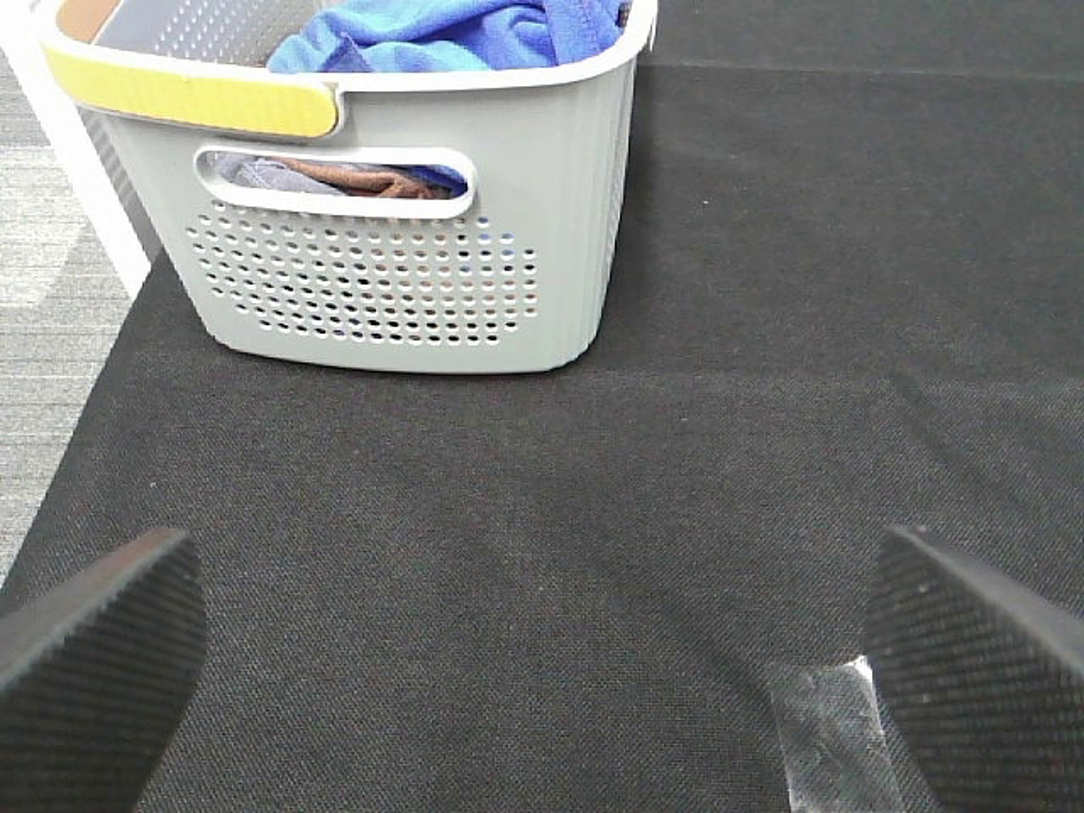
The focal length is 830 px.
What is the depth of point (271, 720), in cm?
35.2
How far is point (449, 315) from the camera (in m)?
0.43
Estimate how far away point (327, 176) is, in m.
0.49
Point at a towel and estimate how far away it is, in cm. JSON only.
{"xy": [359, 34], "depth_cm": 58.2}
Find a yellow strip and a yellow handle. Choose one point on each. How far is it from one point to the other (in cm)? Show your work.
Yellow strip: at (276, 109), depth ~ 32.7 cm
Yellow handle: at (231, 97), depth ~ 32.7 cm
Gap across the image ~ 1.8 cm
Depth gap = 32.7 - 32.7 = 0.0 cm
Straight-line distance = sqrt(gap across the image**2 + depth gap**2) = sqrt(1.8**2 + 0.0**2) = 1.8 cm
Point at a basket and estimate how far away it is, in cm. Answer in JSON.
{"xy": [483, 280], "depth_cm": 40.6}
